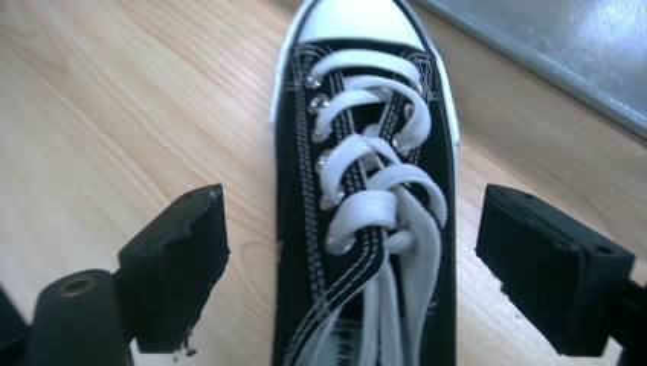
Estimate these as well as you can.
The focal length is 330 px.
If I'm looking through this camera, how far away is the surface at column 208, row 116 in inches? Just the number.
7.8
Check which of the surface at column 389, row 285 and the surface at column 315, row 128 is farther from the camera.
surface at column 315, row 128
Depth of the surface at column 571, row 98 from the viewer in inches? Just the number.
7.5
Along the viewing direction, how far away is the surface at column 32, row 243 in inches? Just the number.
7.0
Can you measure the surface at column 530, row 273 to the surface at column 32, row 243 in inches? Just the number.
9.0
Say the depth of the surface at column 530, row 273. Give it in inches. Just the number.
2.9
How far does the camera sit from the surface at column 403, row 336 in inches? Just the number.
4.0
